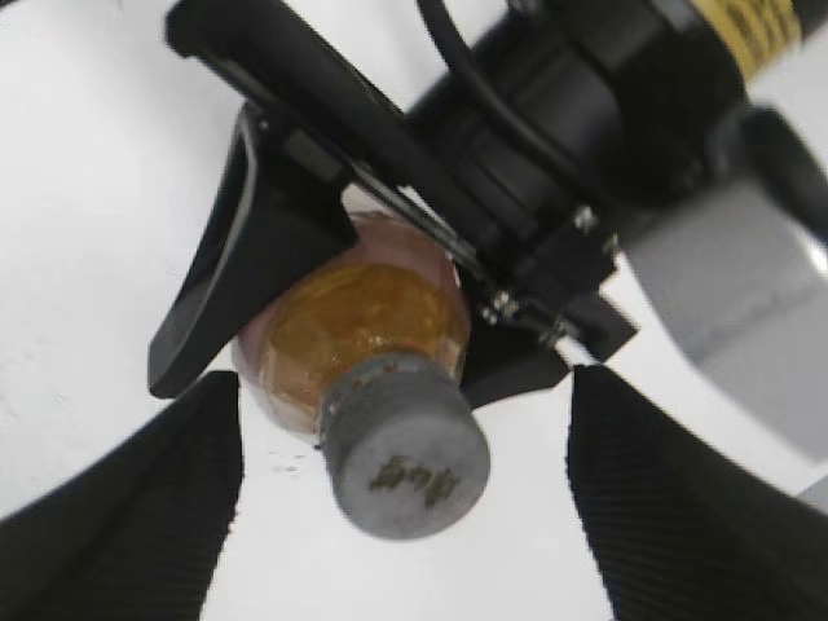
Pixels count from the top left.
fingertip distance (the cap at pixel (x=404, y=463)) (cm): 1.3
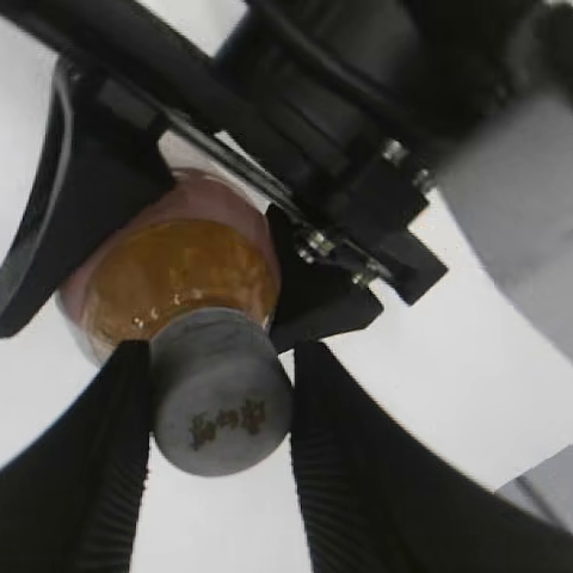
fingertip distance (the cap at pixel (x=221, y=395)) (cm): 1.7
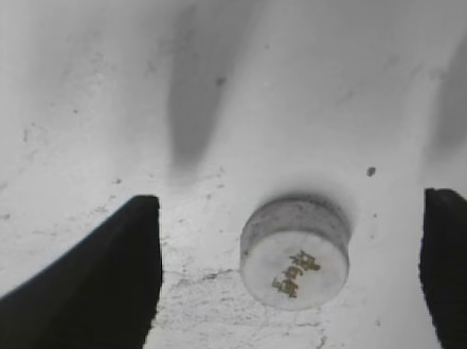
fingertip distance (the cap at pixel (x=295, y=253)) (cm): 1.3
